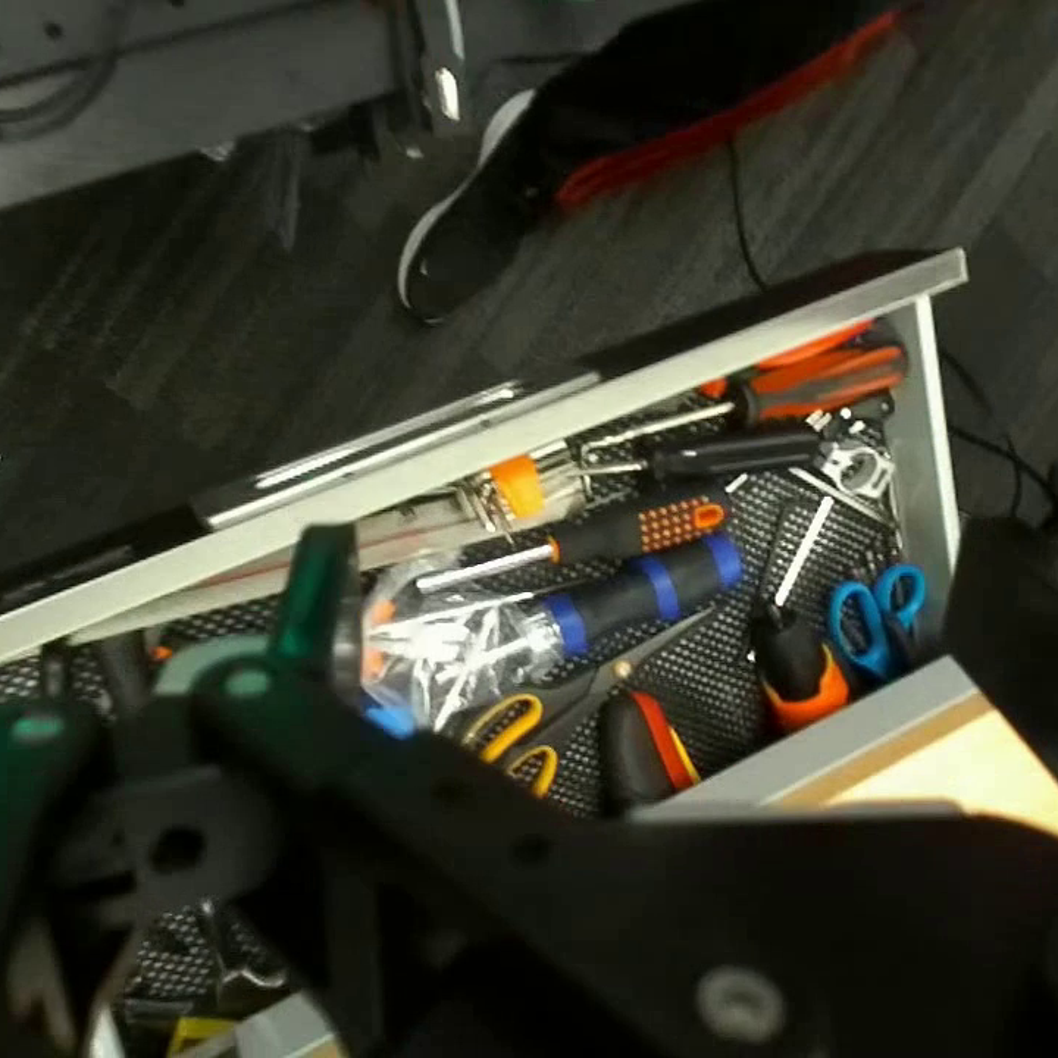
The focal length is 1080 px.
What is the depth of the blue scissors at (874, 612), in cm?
74.1
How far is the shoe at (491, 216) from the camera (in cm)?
131.1
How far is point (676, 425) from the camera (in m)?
0.650
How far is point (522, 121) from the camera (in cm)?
128.1
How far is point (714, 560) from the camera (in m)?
0.657
